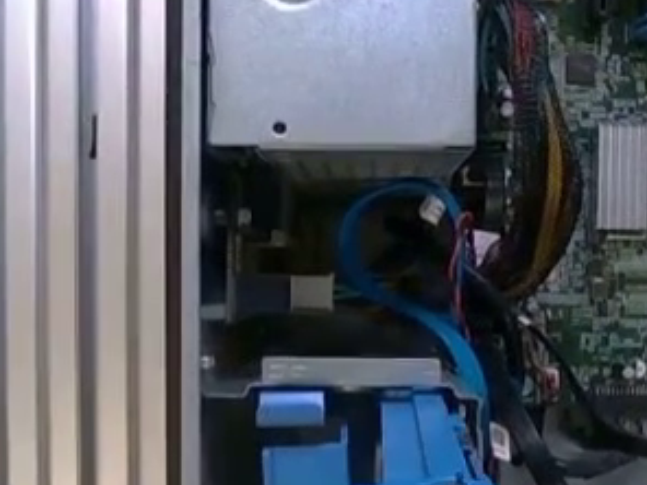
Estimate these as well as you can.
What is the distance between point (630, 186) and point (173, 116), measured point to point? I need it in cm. 20.4
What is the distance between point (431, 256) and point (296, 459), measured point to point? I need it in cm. 9.1
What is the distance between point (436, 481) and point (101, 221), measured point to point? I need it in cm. 25.2
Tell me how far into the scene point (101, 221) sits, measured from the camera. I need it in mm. 378
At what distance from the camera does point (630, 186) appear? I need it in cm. 33.4
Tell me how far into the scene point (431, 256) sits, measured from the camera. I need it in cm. 27.5
